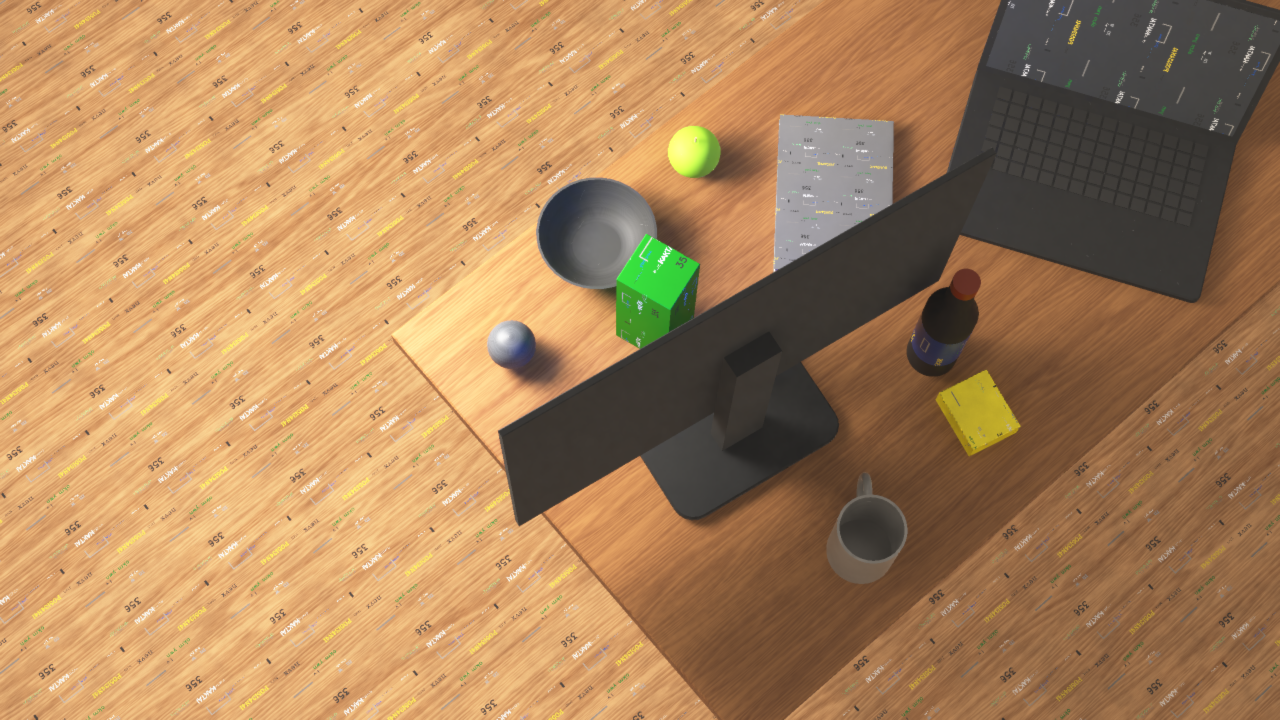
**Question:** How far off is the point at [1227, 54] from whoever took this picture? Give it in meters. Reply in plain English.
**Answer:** 2.21 m, roughly.

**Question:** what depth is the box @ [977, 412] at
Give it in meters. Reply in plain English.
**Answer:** Estimated at 2.17 m.

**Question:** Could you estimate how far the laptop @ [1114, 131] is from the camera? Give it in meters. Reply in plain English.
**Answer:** 2.31 m from the camera.

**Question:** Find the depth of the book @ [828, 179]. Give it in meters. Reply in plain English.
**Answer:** That's 2.28 m.

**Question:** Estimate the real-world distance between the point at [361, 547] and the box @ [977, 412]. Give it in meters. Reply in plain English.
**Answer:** ~1.18 m

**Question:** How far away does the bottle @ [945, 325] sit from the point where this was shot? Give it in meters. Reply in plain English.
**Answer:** Maybe 2.07 m.

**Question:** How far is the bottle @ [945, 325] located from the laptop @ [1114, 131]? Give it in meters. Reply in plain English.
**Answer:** 0.42 m or so.

